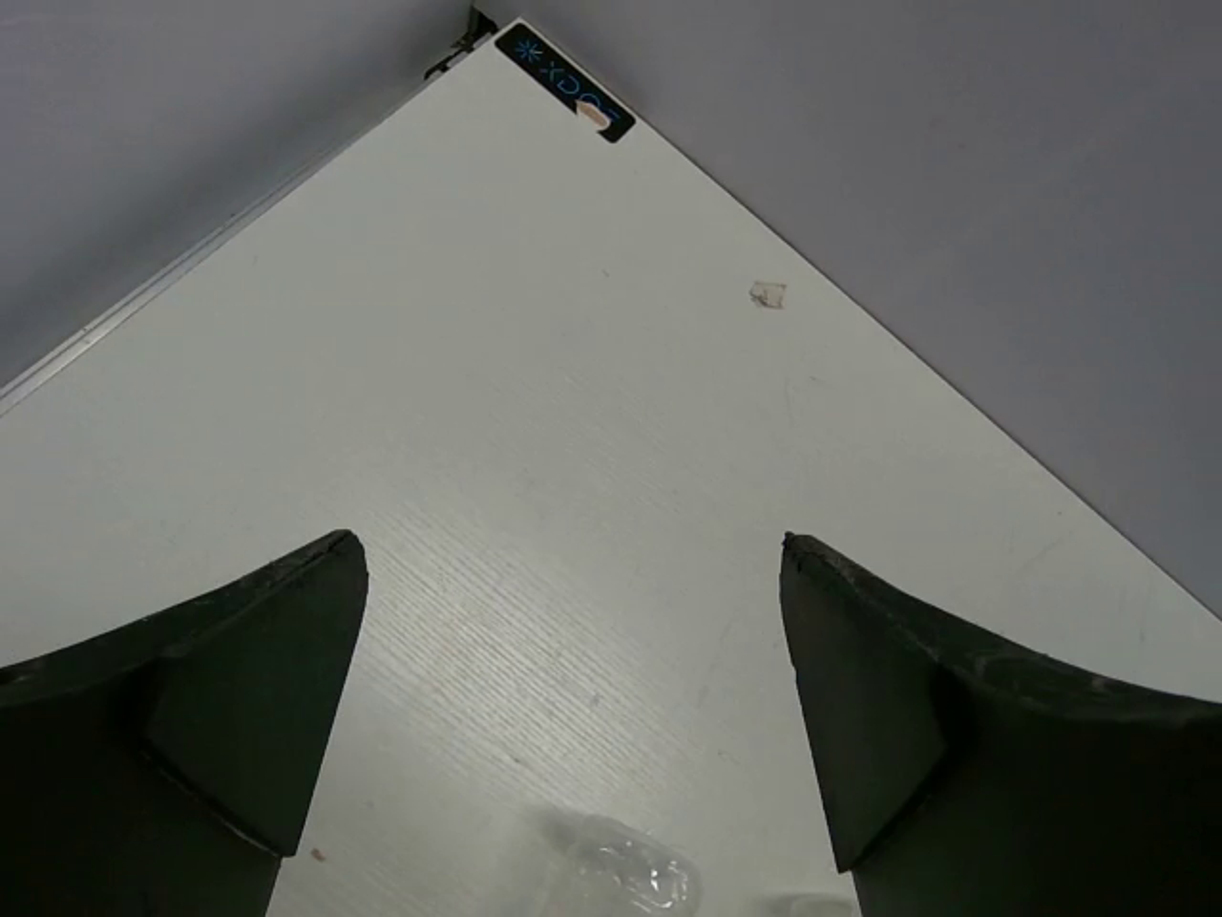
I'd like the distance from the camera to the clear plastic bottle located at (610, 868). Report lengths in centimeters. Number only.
38.2

